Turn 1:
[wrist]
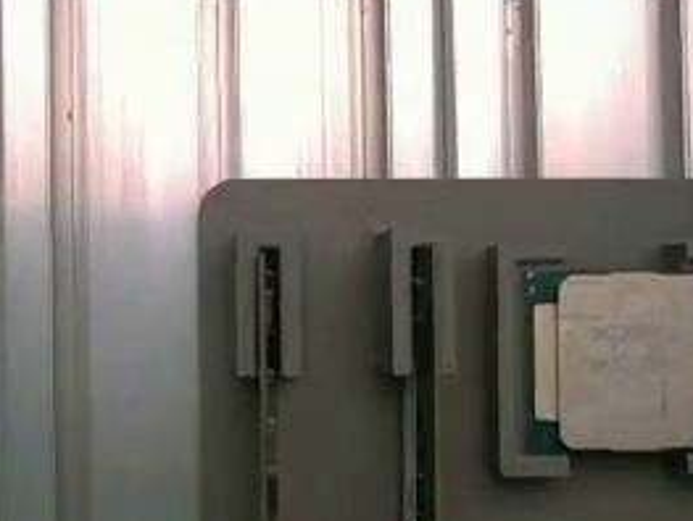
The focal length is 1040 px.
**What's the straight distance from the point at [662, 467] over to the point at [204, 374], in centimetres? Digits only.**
12.0

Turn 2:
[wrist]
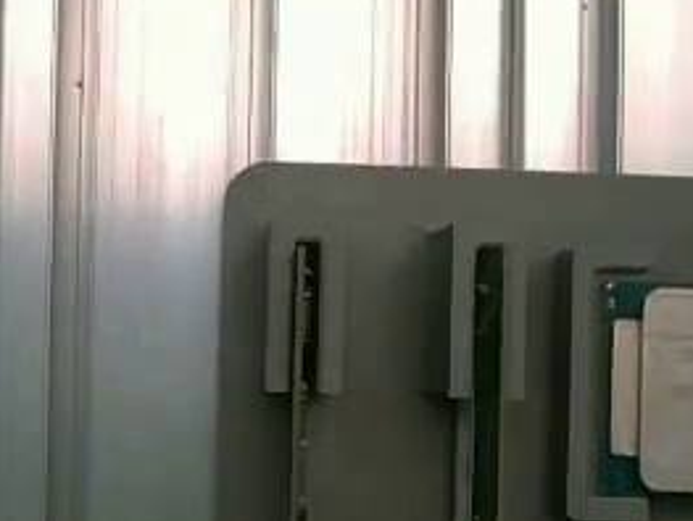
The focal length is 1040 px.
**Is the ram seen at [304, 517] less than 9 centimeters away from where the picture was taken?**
no

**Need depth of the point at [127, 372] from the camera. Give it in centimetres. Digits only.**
22.6

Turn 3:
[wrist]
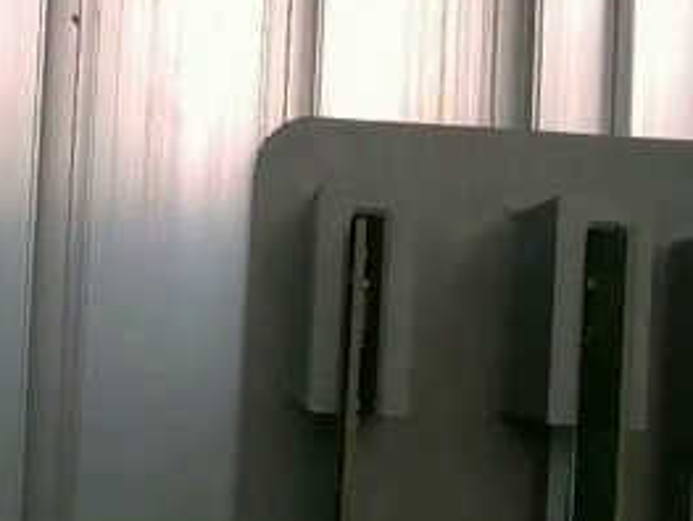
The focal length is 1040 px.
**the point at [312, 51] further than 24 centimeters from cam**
no

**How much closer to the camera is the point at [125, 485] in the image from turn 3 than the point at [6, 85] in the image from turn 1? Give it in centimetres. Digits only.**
9.0

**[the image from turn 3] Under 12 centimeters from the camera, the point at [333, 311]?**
no

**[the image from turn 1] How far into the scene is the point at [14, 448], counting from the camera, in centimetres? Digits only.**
25.8

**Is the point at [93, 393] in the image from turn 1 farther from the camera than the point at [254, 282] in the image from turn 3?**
yes

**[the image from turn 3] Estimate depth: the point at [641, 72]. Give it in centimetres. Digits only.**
19.6

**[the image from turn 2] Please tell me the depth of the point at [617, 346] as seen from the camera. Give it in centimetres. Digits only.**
22.2

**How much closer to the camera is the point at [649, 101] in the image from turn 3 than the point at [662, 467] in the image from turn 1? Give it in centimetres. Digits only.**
7.6

